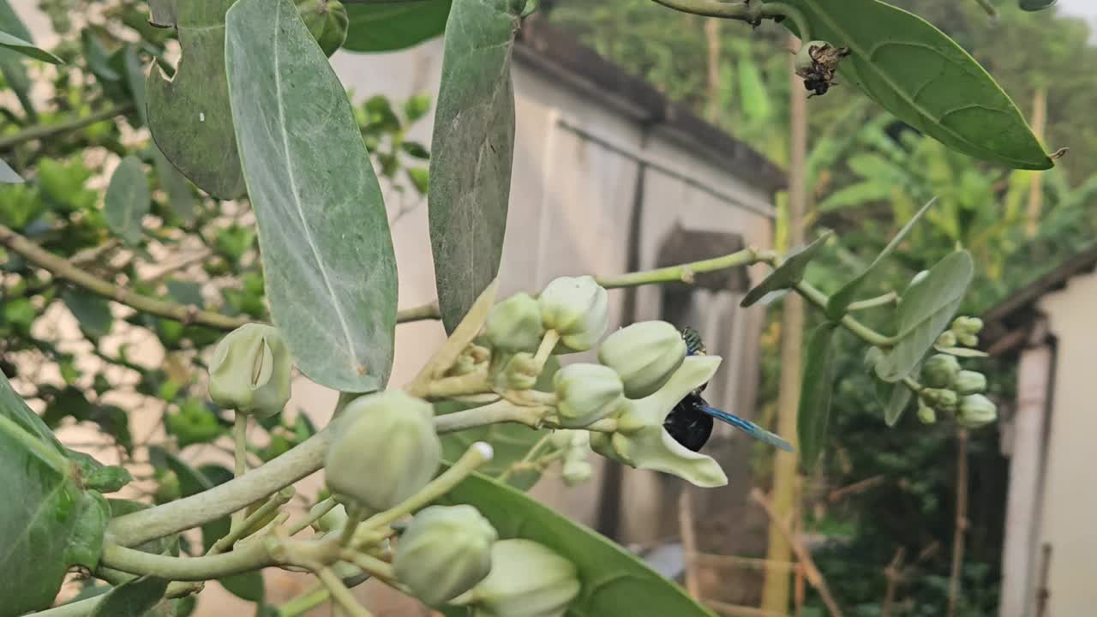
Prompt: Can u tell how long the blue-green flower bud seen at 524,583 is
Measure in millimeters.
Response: 20mm.

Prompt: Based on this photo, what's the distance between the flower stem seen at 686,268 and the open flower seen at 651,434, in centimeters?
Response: 12.6cm.

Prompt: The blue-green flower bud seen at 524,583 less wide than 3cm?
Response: Yes.

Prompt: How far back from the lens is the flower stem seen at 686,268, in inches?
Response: 15.2in.

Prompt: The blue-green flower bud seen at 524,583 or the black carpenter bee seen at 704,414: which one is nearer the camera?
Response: The blue-green flower bud.

